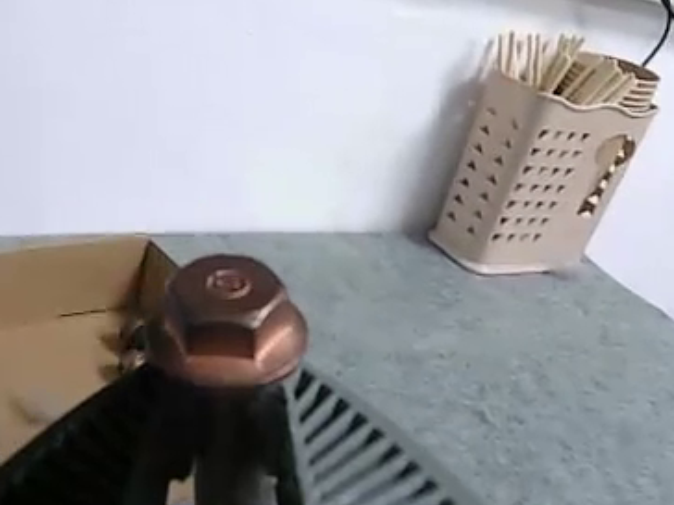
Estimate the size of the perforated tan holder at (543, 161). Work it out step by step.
True size ~ 15.3 cm
Edges: (507, 273), (568, 102)
Size in pixels = sqrt((568 - 507)**2 + (273 - 102)**2) = 182 px
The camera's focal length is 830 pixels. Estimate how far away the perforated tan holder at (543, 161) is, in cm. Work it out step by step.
Depth = focal length * true size / size in pixels = 830 * 15.3 / 182 = 69.8 cm
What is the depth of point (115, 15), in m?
0.512
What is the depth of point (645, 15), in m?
0.752
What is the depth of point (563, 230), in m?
0.717
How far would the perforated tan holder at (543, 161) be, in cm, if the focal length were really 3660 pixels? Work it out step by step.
Depth = focal length * true size / size in pixels = 3660 * 15.3 / 182 = 307.7 cm
